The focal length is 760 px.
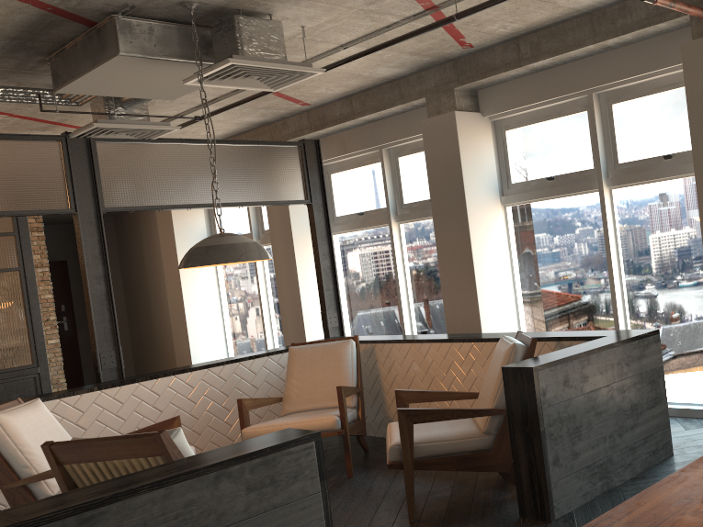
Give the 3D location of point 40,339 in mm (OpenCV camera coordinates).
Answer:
(-2490, 650, 7961)

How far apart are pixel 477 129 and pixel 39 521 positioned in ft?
15.9

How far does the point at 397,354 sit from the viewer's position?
255 inches

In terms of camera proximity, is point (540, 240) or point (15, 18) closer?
point (15, 18)

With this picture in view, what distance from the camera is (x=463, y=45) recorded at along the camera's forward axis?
6.17 metres

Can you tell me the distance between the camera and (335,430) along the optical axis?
18.5 feet

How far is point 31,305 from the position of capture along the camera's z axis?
794 centimetres

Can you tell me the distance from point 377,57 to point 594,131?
184 centimetres

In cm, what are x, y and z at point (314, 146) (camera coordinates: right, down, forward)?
(-33, -117, 827)

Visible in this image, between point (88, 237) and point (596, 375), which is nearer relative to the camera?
point (596, 375)

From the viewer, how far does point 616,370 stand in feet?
14.0

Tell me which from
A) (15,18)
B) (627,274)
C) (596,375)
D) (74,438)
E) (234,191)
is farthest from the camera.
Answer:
(234,191)

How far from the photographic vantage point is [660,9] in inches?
192

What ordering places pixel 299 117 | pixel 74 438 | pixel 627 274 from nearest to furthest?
pixel 74 438 < pixel 627 274 < pixel 299 117

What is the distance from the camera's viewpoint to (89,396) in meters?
6.32

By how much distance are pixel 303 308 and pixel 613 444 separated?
5164 mm

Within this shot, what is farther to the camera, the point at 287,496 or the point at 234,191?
the point at 234,191

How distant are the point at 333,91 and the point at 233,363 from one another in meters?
2.64

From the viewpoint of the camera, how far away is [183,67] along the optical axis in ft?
18.5

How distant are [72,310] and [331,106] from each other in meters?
7.65

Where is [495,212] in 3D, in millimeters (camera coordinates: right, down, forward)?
(1216, -454, 6816)

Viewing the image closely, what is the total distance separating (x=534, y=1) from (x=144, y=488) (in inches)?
149

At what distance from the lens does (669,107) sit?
5381mm
